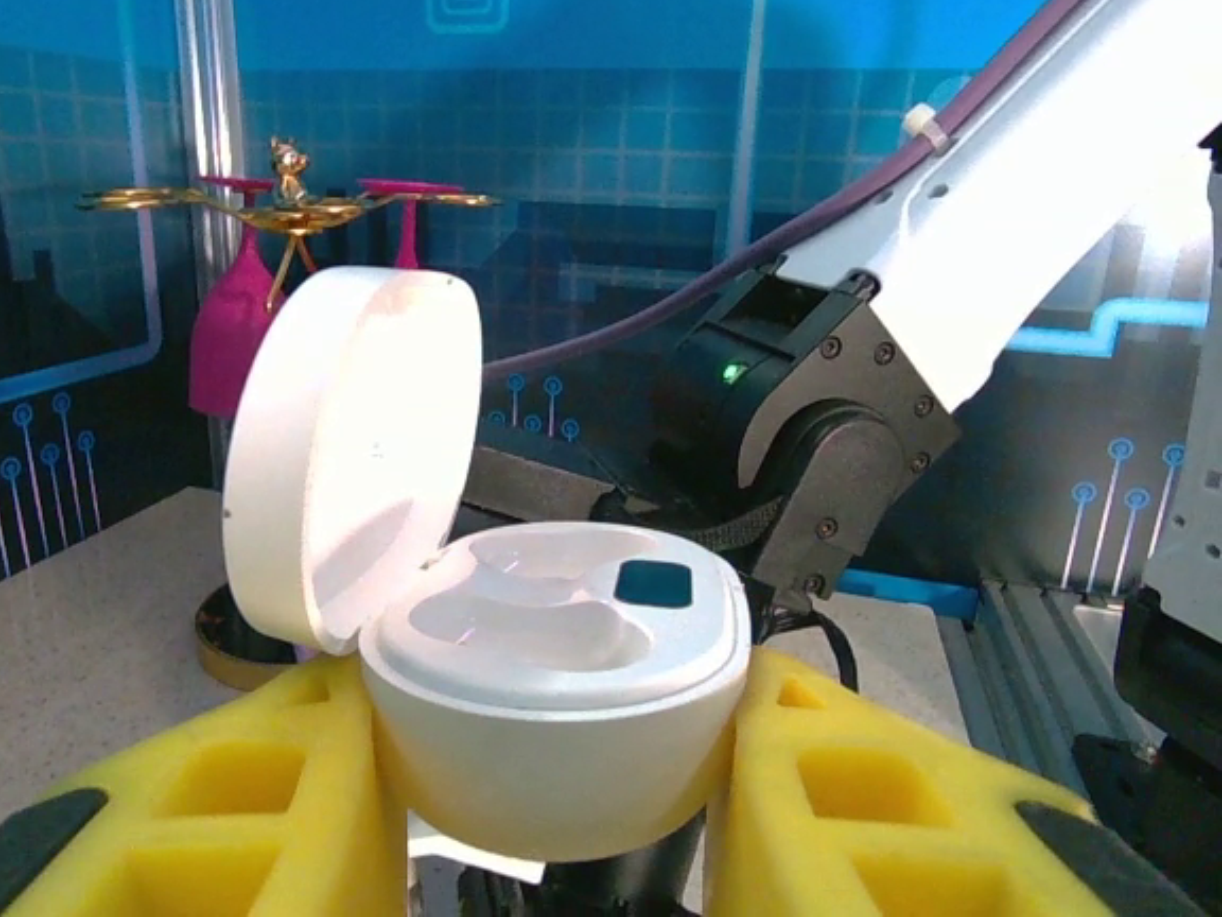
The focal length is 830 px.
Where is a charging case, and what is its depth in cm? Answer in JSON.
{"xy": [565, 673], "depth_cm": 7.0}
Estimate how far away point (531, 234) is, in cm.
73.6
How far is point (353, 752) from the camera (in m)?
0.069
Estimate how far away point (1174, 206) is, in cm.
58.6
